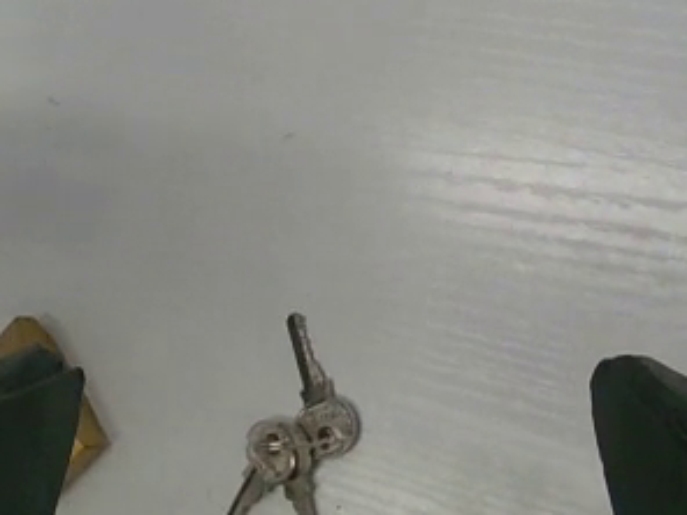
The spot at pixel [507, 256] is at a depth of 0.24 m.
From where the picture was taken, the spot at pixel [388, 93] is about 0.27 m away.
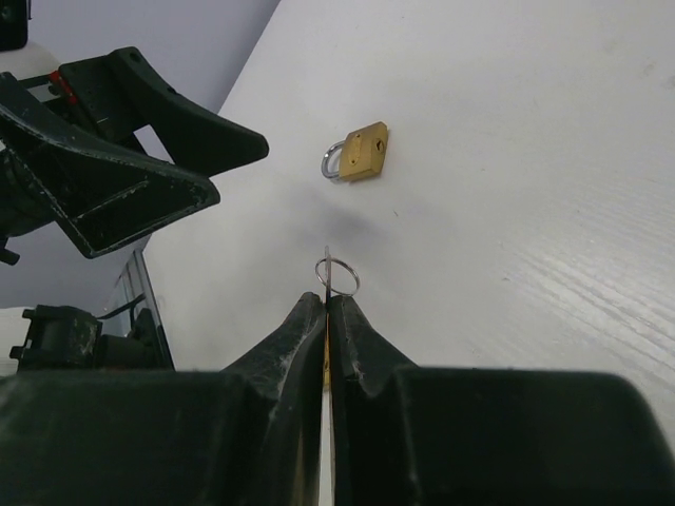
The spot at pixel [164, 189] is at a depth of 0.22 m.
From where the picture was taken, the spot at pixel [74, 122] is about 0.25 m away.
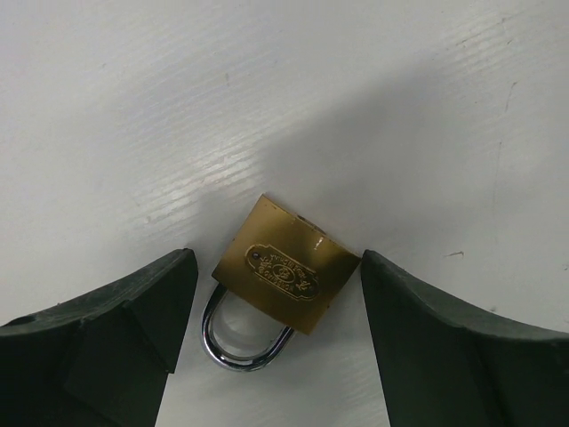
The spot at pixel [190, 130] is at a depth of 0.15 m.
From where the picture was taken, the spot at pixel [293, 135] is about 0.15 m away.
